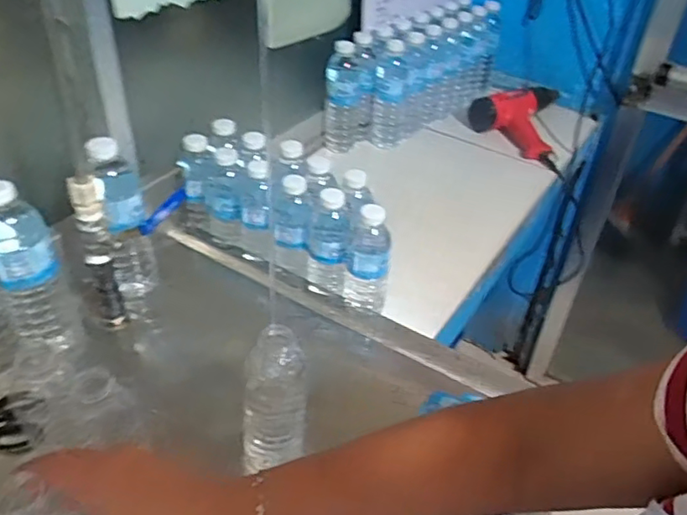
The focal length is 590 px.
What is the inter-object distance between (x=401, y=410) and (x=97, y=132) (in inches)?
19.73

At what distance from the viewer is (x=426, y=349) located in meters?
0.72

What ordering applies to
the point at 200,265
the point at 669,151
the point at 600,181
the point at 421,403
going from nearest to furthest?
the point at 421,403 → the point at 200,265 → the point at 600,181 → the point at 669,151

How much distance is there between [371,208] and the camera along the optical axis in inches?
28.12

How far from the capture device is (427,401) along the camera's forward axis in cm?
66.5

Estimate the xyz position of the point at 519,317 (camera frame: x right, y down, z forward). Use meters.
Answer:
(0.516, 0.176, 1.711)

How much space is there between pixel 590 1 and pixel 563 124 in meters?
0.27

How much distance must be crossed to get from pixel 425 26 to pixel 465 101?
0.703 feet

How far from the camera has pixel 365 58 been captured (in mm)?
1098

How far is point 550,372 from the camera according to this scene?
1801mm

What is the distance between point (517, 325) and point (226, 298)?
1.19 meters

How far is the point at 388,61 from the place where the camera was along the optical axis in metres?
1.11

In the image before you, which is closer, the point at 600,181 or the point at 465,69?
the point at 465,69

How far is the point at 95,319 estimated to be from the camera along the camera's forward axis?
73.6 centimetres

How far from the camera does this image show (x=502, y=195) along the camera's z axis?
1206 mm

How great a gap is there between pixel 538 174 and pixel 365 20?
452mm

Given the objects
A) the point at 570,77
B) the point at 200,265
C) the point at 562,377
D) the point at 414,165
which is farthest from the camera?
the point at 562,377

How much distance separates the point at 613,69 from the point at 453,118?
35.0cm

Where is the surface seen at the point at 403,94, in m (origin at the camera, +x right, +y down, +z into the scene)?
(0.113, -0.309, 1.116)

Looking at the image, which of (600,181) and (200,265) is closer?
(200,265)

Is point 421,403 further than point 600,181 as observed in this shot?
No

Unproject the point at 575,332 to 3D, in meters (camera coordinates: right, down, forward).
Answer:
(0.725, 0.234, 1.817)

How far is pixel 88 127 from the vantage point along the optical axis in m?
0.74
